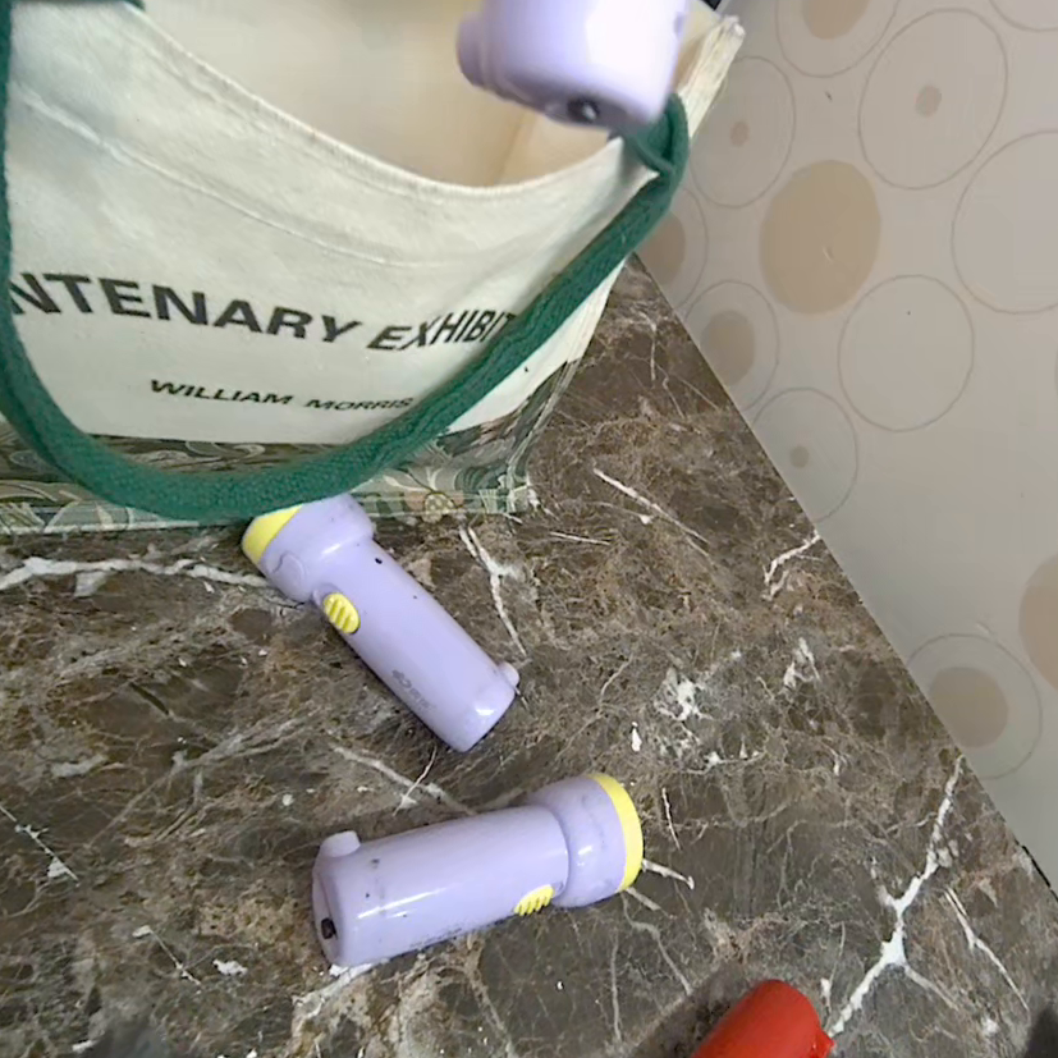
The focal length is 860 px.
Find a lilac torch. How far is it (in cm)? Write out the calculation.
Pixel: (422, 885)
Edge pixels: (314, 908), (640, 831)
Size in pixels = √((640 - 314)² + (908 - 831)²) = 335 px
Real size ≈ 12.1 cm
Depth = focal length · real size / size in pixels = 860 · 12.1 / 335 = 31.1 cm
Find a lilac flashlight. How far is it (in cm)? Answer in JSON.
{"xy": [568, 44], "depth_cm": 16.2}
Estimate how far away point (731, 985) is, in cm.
37.8
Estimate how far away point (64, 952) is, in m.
0.256
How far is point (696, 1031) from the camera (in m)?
0.356
